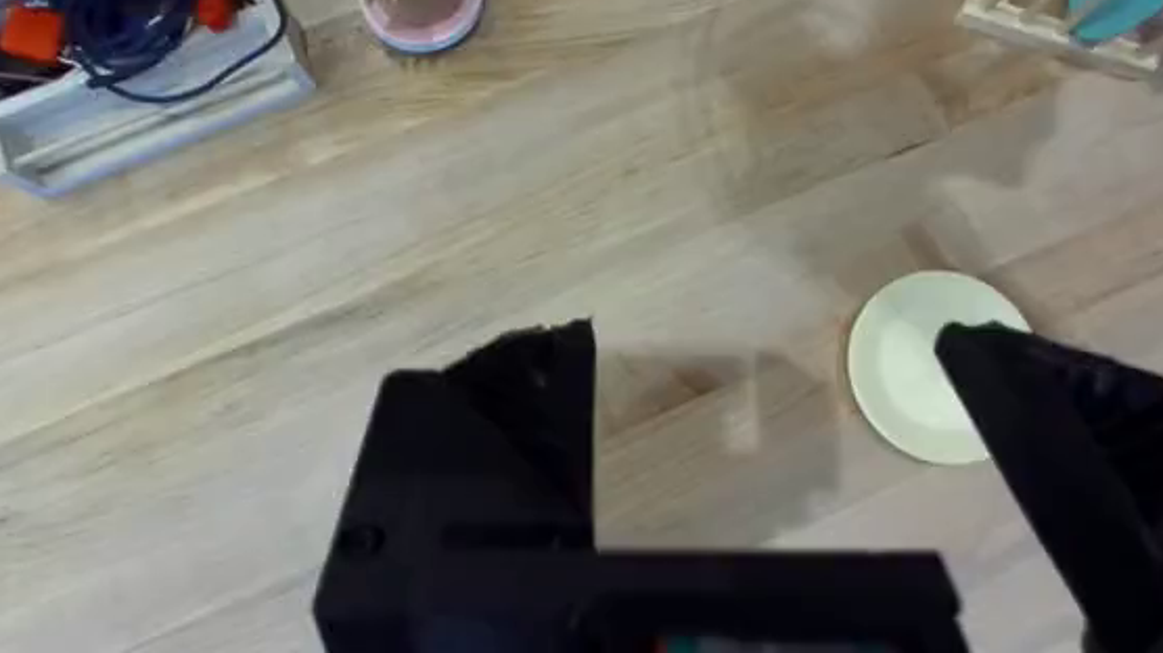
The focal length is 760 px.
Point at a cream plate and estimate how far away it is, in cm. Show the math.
Pixel: (908, 402)
Endpoints: (902, 451), (957, 275)
Size in pixels = √((957 − 902)² + (451 − 275)²) = 184 px
Physical size ≈ 11.2 cm
Distance = focal length × physical size / size in pixels = 760 × 11.2 / 184 = 46.3 cm
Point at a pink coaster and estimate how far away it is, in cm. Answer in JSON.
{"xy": [425, 38], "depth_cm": 48.4}
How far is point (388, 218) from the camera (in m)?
0.478
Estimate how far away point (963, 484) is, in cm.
44.8
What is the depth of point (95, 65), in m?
0.450
